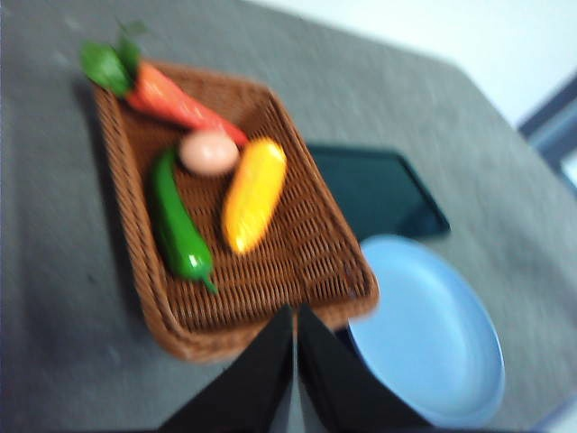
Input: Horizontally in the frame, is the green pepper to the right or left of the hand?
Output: Left.
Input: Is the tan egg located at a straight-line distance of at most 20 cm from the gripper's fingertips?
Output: No.
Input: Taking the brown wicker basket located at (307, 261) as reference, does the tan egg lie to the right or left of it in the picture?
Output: Left.
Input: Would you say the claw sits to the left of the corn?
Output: No.
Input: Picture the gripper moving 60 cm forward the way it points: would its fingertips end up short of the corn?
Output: No.
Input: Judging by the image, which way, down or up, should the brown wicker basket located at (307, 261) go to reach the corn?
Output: Up.
